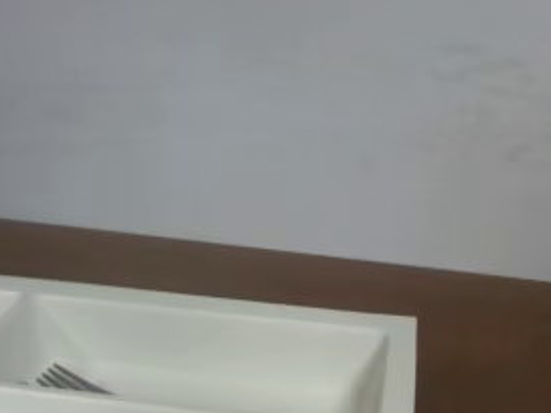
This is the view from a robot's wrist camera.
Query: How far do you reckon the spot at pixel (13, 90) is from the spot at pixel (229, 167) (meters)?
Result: It comes to 0.224 m.
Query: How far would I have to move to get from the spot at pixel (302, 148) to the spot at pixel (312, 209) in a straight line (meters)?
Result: 0.060 m or so.
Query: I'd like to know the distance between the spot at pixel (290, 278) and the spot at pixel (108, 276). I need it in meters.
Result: About 0.162 m, straight-line.
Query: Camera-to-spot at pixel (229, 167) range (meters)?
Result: The depth is 0.645 m.
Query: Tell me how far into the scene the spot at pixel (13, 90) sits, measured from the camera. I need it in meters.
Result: It's roughly 0.677 m from the lens.
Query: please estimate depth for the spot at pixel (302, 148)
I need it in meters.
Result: I'd estimate 0.621 m.
